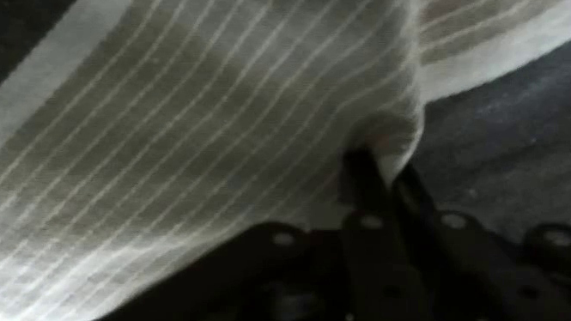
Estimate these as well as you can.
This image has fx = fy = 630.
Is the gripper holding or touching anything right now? Yes, it appears to be pinching a fold of striped grey-and-white cloth.
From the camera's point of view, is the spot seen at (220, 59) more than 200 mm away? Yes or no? no
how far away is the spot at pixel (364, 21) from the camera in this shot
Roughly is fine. That's 139 mm.
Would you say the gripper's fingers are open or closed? Closed, or nearly so
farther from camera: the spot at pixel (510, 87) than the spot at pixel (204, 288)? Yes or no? yes
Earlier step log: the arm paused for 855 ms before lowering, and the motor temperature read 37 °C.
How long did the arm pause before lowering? The arm paused for 855 ms before lowering.
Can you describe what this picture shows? A blurry close-up shows dark gripper fingers at a fold of greyish cloth with pale stripes, lying over a dark surface.
